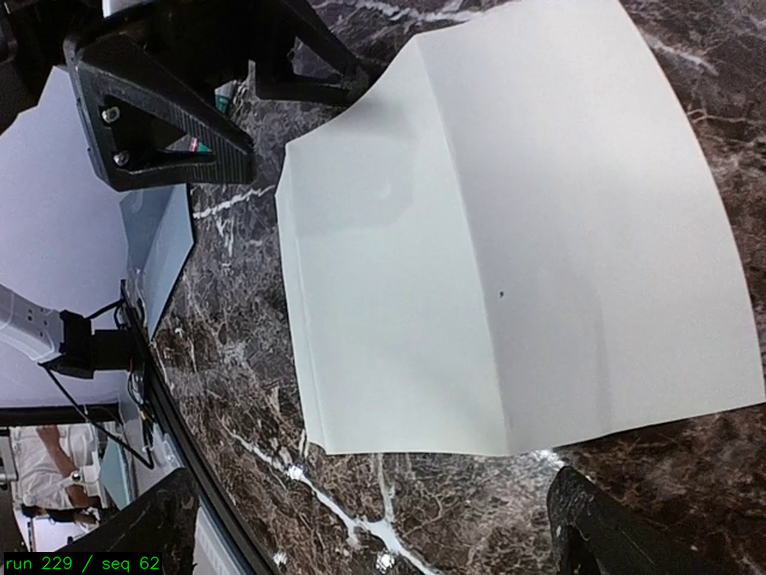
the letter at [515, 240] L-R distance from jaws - Right by 44 millimeters
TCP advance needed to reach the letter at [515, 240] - 55 millimeters
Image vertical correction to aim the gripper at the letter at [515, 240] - Up
